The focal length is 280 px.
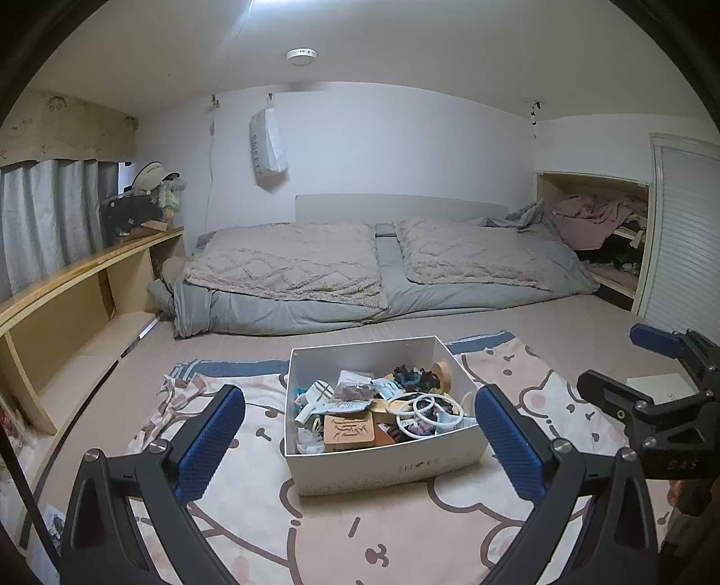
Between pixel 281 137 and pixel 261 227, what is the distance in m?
0.419

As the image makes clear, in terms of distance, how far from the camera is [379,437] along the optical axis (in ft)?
1.244

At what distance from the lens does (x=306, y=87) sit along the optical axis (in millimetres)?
924

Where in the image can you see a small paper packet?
(356, 378)

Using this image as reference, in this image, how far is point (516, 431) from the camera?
7.6cm

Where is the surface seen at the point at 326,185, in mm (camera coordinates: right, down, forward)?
(-136, -544, 1135)

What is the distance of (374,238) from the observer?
43.72 inches

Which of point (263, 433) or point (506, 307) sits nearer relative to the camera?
point (263, 433)

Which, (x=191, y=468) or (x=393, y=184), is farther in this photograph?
(x=393, y=184)

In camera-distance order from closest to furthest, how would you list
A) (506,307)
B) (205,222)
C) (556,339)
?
1. (556,339)
2. (506,307)
3. (205,222)

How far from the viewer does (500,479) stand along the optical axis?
336mm

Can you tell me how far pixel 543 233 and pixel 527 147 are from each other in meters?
0.530

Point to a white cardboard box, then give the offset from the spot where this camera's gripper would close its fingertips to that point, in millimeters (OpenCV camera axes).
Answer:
(383, 468), offset (35, 183, 199)

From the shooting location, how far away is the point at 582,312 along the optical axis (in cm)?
86.7

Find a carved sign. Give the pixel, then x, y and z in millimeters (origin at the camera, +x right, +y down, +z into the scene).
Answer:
[349, 431], at (-12, 179, 375)

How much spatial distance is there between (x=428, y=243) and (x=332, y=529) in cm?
97.5

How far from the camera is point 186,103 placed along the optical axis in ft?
2.709

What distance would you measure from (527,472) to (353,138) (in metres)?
1.289

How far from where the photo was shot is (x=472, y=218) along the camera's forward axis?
1.291 metres

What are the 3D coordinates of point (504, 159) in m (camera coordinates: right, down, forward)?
(0.808, -0.818, 1.201)
